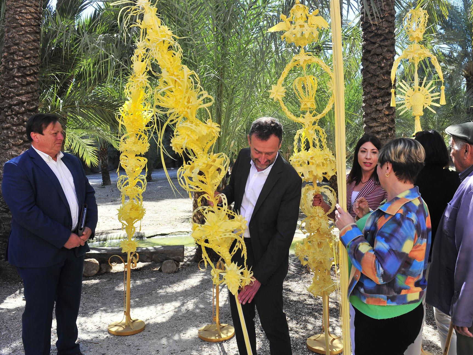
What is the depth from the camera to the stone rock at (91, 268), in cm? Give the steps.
Opposite edges: (91, 258), (91, 276)
True size across the line of sight ≈ 25.5 cm
Size in pixels = 276 - 258 = 18 px
Focal length ≈ 390 px
Distance = focal length × true size / size in pixels = 390 × 25.5 / 18 = 552.5 cm
